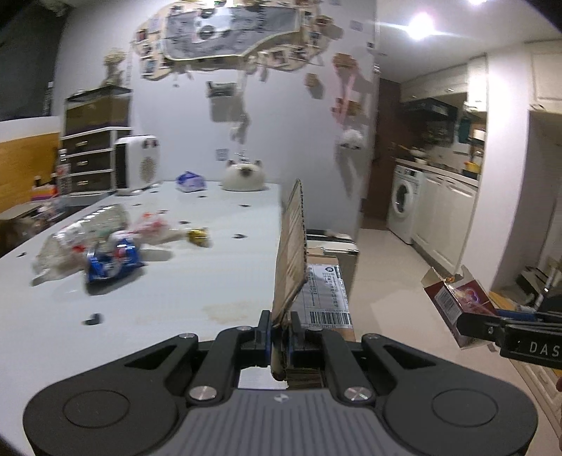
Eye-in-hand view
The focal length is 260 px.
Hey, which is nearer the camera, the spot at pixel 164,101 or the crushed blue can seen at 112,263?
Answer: the crushed blue can seen at 112,263
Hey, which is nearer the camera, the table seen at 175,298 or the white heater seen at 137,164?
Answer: the table
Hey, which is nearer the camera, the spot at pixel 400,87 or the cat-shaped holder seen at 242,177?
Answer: the cat-shaped holder seen at 242,177
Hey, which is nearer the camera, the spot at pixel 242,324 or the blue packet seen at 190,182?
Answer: the spot at pixel 242,324
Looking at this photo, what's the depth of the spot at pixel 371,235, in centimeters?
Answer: around 283.7 cm
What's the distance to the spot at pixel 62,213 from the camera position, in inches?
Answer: around 31.5 in
